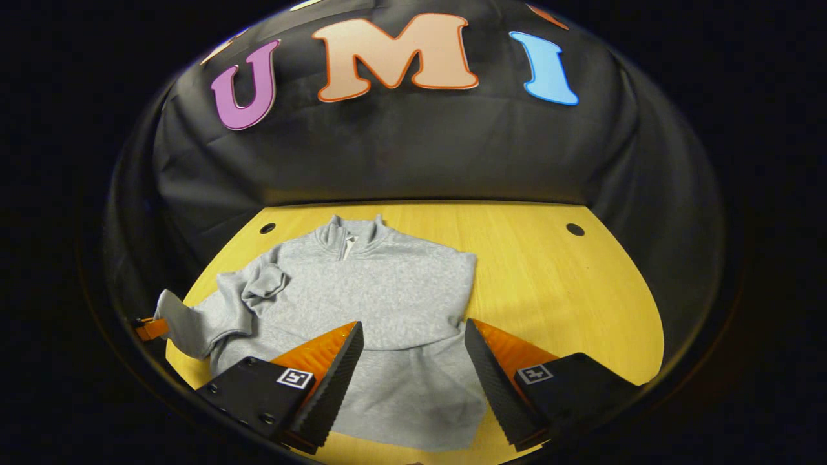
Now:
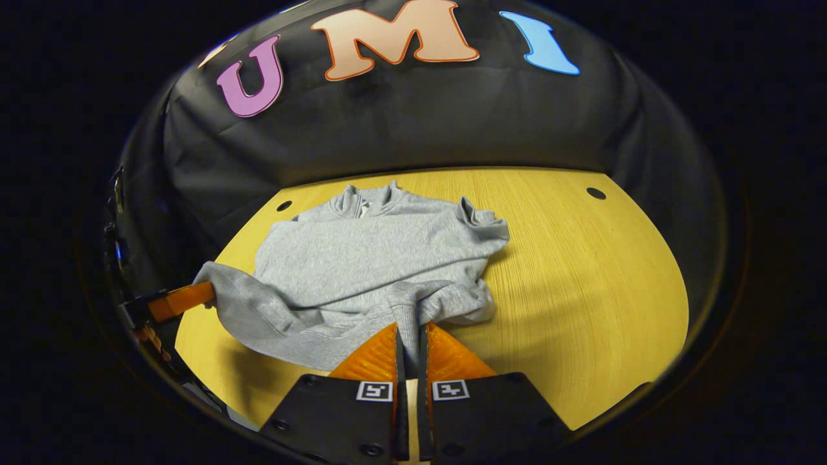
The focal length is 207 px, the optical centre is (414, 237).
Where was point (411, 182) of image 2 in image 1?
[396, 215]
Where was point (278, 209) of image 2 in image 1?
[261, 231]
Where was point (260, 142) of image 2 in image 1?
[246, 158]
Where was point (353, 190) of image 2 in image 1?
[338, 221]
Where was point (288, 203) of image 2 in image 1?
[271, 226]
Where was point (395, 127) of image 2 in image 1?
[383, 156]
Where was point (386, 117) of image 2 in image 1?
[375, 145]
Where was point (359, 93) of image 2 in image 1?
[351, 116]
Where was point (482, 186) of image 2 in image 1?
[465, 223]
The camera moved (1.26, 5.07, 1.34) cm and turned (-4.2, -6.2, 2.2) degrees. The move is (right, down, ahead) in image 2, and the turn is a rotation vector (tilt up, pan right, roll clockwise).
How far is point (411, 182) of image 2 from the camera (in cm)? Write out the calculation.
In image 1: (396, 215)
Lens distortion: too large to triangulate
Estimated depth ≈ 46.7 cm
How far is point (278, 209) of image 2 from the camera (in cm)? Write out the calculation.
In image 1: (261, 231)
Lens distortion: too large to triangulate
Estimated depth ≈ 49.8 cm
